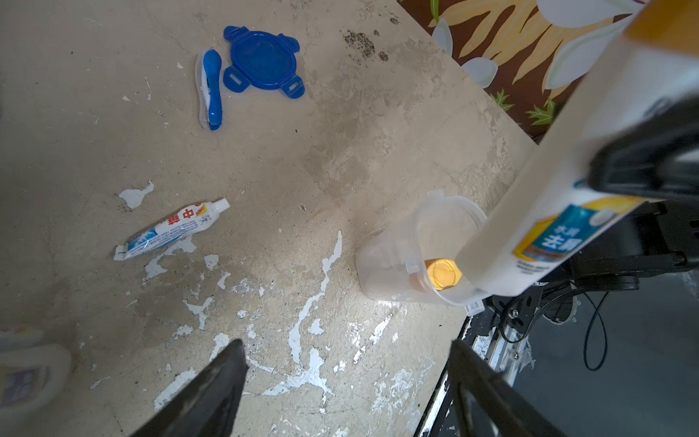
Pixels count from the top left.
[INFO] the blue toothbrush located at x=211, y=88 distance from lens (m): 0.295
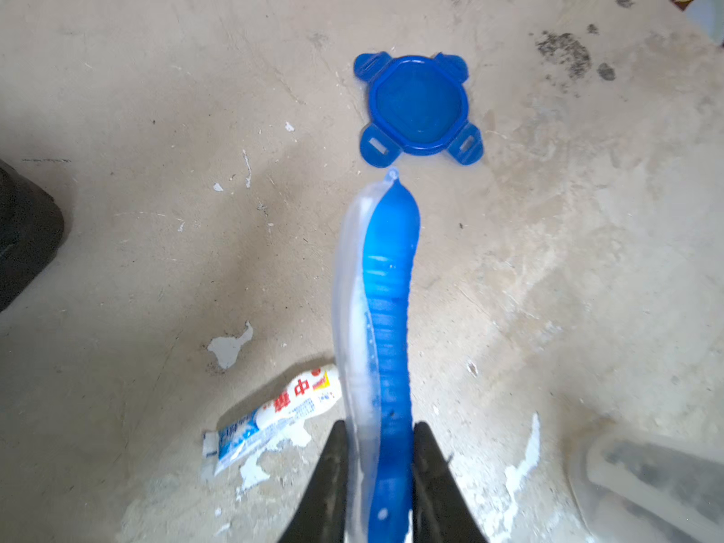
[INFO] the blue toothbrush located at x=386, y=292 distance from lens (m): 0.088
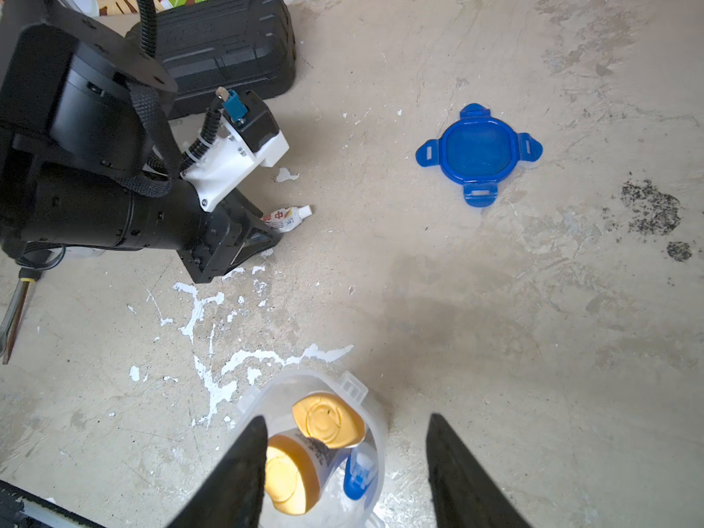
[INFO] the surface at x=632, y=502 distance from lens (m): 0.227
